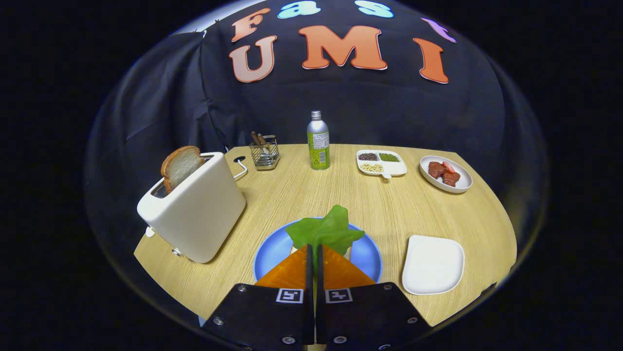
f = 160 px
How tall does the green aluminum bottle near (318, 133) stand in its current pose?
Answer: 0.189m.
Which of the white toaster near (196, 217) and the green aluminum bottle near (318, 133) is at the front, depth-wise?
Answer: The white toaster.
